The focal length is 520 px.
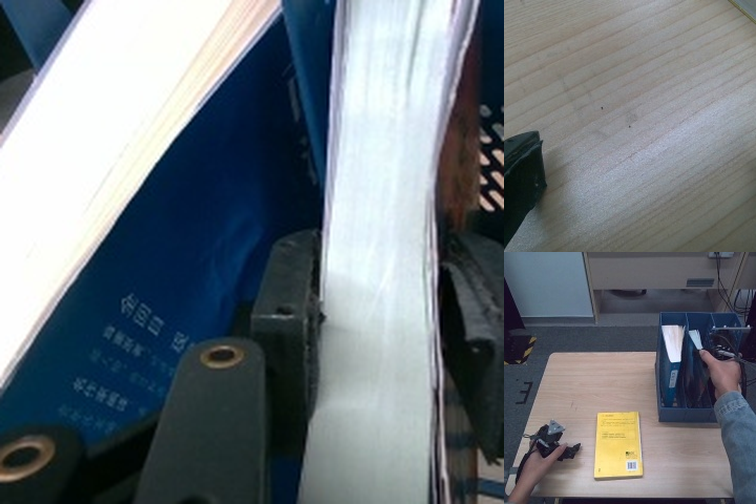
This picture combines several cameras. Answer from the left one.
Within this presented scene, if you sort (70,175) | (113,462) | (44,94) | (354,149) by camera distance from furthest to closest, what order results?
(44,94), (70,175), (354,149), (113,462)

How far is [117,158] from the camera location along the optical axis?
11.9 centimetres

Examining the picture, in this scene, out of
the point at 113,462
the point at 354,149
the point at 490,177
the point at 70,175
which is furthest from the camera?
the point at 490,177

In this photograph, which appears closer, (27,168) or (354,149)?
(354,149)

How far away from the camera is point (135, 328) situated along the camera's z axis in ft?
0.412

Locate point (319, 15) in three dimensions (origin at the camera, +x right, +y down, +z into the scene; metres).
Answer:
(0.014, -0.050, 0.107)

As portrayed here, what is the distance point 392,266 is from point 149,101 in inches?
2.93

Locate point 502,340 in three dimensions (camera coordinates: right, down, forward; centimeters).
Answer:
(3.4, 1.2, 6.7)

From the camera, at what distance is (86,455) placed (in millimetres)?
64

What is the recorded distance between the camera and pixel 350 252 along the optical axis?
86 millimetres

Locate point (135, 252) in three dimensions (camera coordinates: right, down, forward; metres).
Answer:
(-0.025, 0.000, 0.118)

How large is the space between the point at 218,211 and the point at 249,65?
39 mm

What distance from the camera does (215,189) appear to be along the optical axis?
13.8 cm

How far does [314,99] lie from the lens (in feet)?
0.383

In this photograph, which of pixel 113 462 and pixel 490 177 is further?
pixel 490 177

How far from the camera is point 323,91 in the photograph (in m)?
0.123

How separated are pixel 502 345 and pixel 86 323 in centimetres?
8.1

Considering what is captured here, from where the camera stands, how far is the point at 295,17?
11.2 cm

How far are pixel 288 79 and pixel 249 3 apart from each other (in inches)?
0.89

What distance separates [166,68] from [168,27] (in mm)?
17

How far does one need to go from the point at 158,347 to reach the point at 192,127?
0.179ft

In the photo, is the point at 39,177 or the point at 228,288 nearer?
the point at 39,177

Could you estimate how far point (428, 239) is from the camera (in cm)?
8.2
